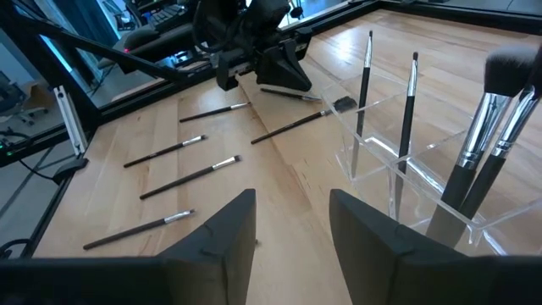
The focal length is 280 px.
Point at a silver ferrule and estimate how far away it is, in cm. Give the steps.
Position in the image: (492, 107)
Edges: (463, 166), (498, 95)
Size in the image = √((498 - 463)² + (166 - 95)²) = 79 px
Physical size ≈ 4.5 cm
Distance from the camera = focal length × physical size / size in the image = 280 × 4.5 / 79 = 15.9 cm
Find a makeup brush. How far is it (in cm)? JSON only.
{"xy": [345, 102], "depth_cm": 38.5}
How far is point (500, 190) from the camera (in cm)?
22.2
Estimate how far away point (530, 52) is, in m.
0.148
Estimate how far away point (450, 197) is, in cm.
17.6
